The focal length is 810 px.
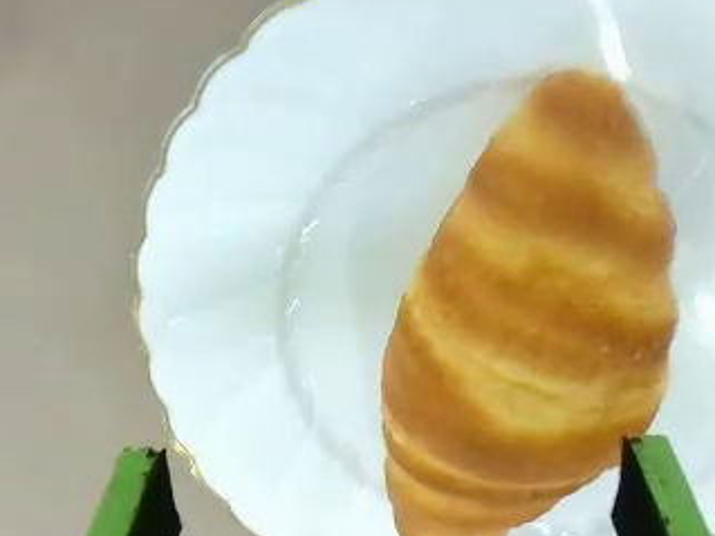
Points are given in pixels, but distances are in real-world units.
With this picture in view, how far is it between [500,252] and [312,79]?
0.059 meters

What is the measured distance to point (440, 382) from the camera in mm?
178

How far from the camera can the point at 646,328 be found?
170 millimetres

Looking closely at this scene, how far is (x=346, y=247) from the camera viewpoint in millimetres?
205

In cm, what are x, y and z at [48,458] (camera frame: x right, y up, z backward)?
(-11.3, -7.0, -27.4)

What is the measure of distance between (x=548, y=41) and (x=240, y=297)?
0.104 m

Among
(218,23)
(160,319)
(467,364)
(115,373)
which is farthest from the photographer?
(115,373)

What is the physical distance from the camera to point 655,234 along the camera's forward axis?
0.546ft

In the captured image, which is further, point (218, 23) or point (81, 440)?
point (81, 440)

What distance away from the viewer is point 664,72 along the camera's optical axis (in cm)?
16.9

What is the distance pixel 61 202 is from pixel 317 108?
0.290 ft

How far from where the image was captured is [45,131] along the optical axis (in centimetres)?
21.6

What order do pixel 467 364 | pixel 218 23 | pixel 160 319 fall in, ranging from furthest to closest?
pixel 160 319 > pixel 218 23 > pixel 467 364

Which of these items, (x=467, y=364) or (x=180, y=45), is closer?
(x=467, y=364)

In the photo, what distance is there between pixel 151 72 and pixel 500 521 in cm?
15.0

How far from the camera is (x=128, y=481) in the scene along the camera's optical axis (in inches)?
4.98

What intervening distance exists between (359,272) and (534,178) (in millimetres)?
59

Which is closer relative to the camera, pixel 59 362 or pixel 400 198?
pixel 400 198

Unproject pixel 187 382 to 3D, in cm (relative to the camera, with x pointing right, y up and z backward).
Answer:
(-4.9, -3.3, -22.9)

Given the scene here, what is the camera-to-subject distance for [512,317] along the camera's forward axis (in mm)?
167

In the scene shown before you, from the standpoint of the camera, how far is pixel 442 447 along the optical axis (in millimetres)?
184

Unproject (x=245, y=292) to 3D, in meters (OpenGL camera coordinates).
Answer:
(-0.030, -0.007, -0.214)

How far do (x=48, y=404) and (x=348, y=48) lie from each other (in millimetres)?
166
